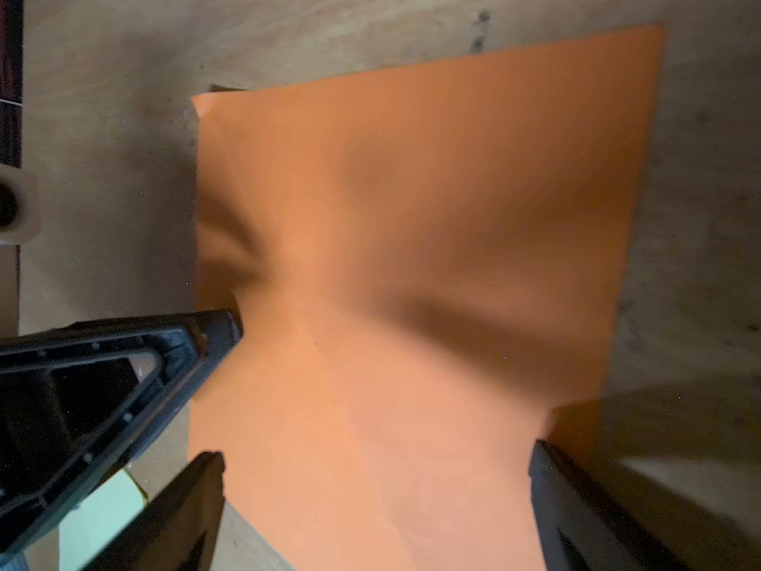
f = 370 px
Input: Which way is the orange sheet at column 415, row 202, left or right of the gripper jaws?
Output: Going by the photo, right.
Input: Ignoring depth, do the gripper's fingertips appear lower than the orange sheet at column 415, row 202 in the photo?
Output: Yes.
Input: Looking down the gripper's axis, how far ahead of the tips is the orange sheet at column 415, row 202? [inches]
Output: Estimated 2.0 inches.
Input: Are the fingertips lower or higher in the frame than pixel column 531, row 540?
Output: The fingertips are higher in the frame.
